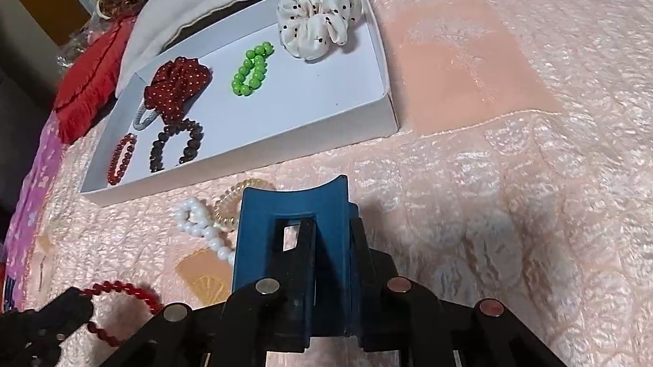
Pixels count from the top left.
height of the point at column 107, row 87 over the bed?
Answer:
3.4cm.
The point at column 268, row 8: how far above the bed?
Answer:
2.2cm.
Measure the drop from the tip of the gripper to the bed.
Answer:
3.2cm.
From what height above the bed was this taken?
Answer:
15.1cm.
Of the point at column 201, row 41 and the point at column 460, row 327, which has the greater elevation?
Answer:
The point at column 460, row 327.
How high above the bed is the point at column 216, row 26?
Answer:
2.9cm.
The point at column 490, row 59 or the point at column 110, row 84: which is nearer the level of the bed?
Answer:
The point at column 490, row 59.
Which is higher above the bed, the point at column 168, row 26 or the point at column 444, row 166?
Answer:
The point at column 168, row 26.
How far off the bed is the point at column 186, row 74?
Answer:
2.5cm.
